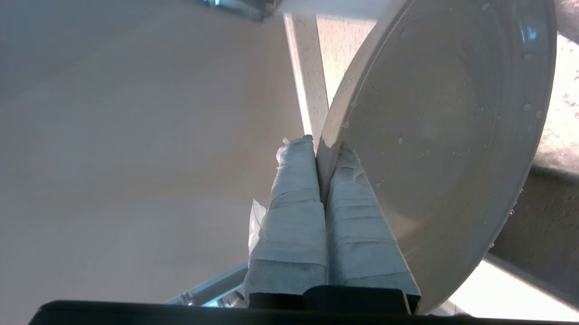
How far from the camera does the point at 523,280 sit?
0.29 m

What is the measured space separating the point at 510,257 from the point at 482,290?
0.06 meters

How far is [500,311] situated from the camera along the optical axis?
336mm

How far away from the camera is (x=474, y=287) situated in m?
0.35

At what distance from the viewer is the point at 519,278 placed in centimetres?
29.7

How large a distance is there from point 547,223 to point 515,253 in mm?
63

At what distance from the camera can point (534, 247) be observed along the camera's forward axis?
1.041 ft

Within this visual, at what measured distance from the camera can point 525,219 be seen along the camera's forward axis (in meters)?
0.35

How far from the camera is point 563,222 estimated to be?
332 mm

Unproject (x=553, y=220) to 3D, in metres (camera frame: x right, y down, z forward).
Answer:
(0.309, 0.068, 0.337)

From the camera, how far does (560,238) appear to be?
31.6cm

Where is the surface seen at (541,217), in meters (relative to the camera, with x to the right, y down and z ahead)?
(0.303, 0.066, 0.347)

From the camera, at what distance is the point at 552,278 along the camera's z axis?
0.28 metres

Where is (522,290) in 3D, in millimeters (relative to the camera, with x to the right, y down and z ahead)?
(245, 134, 302)
